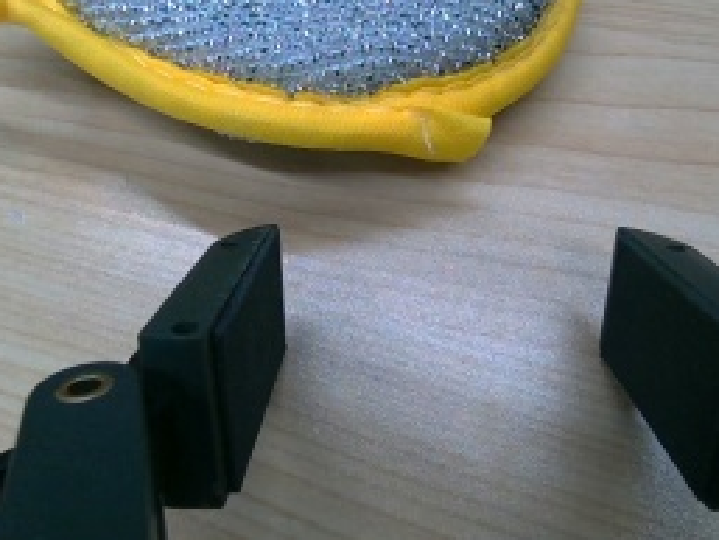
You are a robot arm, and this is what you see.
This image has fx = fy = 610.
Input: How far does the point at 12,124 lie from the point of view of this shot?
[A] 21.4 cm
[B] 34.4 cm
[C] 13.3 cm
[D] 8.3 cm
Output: [C] 13.3 cm
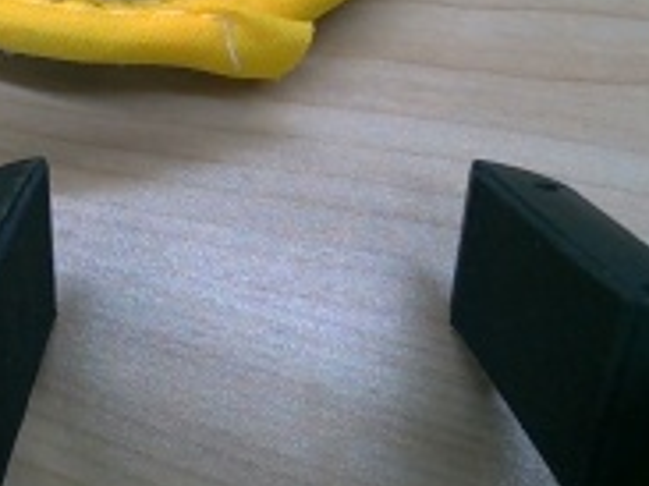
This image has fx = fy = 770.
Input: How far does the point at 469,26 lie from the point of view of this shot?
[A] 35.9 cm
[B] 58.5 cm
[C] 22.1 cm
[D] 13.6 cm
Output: [D] 13.6 cm
